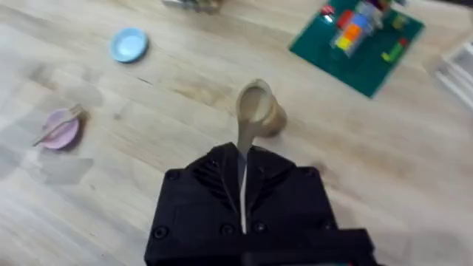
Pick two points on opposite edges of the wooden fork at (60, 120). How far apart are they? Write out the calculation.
Physical span ≈ 10.5 cm
Endpoints: (38, 136), (82, 107)
Apparent span = √((82 - 38)² + (136 - 107)²) = 53 px
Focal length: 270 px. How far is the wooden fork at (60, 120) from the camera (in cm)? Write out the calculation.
Distance from the camera = focal length · physical span / apparent span = 270 · 10.5 / 53 = 53.5 cm
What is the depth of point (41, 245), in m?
0.450
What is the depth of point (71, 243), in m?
0.442
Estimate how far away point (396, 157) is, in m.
0.394
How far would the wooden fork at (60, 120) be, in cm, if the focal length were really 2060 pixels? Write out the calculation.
Distance from the camera = focal length · physical span / apparent span = 2060 · 10.5 / 53 = 408.1 cm
